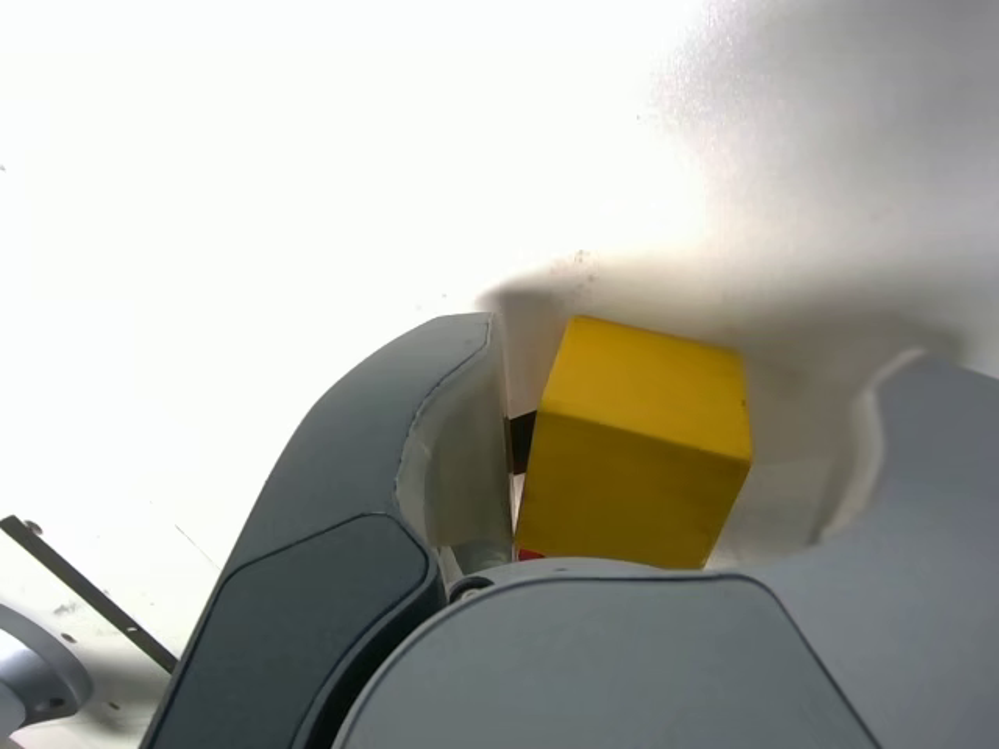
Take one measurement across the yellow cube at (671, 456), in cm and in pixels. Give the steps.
Real size: about 3.9 cm
Endpoints: (534, 429), (747, 472)
Size in pixels = sqrt((747 - 534)^2 + (472 - 429)^2) = 217 px
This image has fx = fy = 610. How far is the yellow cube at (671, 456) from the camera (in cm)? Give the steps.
Depth = focal length * real size / size in pixels = 610 * 3.9 / 217 = 11.0 cm
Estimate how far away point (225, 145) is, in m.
0.150
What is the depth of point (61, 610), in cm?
32.3
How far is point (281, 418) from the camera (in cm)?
19.6
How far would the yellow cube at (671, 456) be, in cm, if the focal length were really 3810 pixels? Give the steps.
Depth = focal length * real size / size in pixels = 3810 * 3.9 / 217 = 68.5 cm
